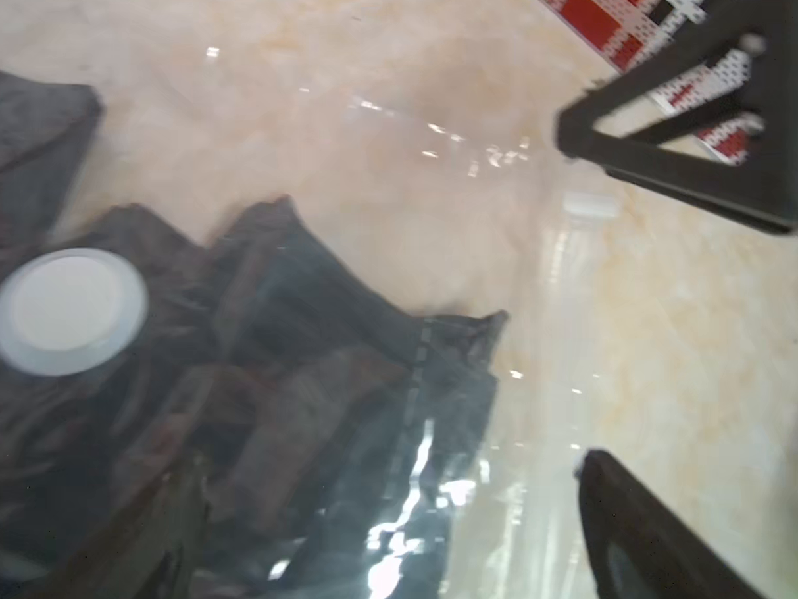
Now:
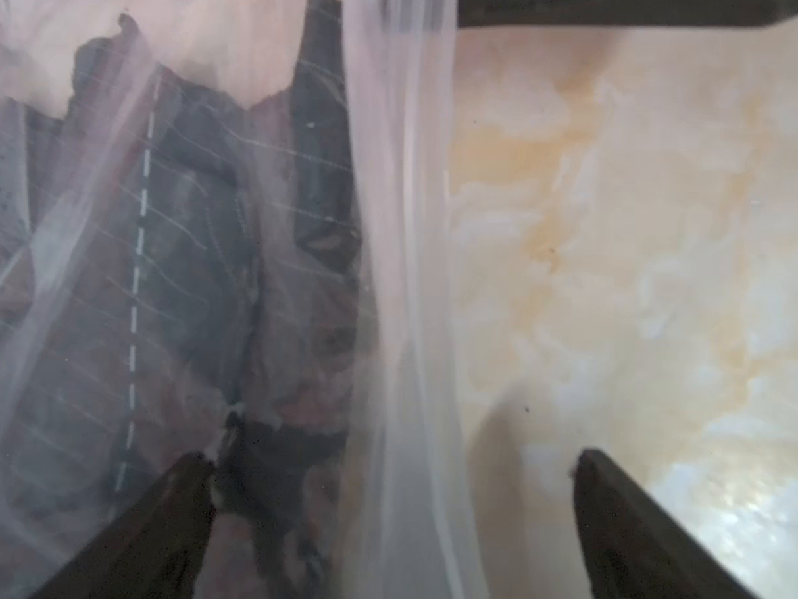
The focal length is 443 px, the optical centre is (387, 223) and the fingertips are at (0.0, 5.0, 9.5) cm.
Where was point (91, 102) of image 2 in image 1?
[264, 257]
